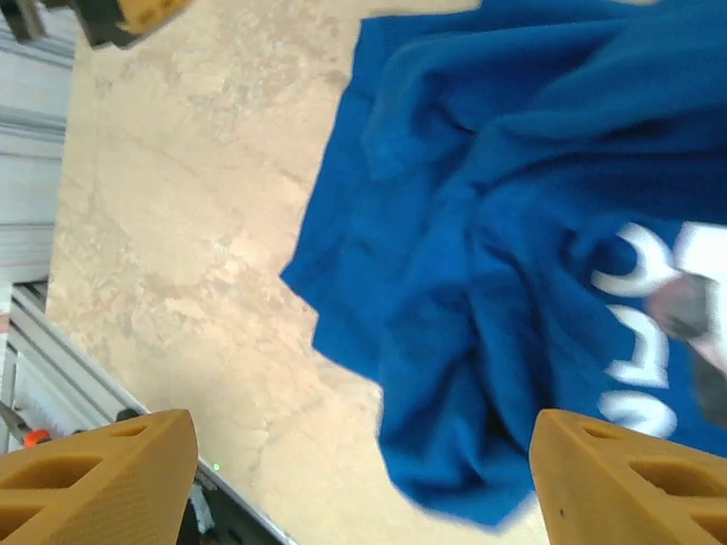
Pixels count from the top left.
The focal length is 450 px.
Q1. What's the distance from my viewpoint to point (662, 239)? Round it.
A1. Looks like 16cm.

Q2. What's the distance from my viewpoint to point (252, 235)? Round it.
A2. Looks like 30cm.

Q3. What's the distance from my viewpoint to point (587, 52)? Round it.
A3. Looks like 18cm.

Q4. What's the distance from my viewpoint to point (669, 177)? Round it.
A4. Looks like 16cm.

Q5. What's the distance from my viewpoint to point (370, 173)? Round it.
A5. Looks like 24cm.

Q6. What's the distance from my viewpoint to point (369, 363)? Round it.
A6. Looks like 26cm.

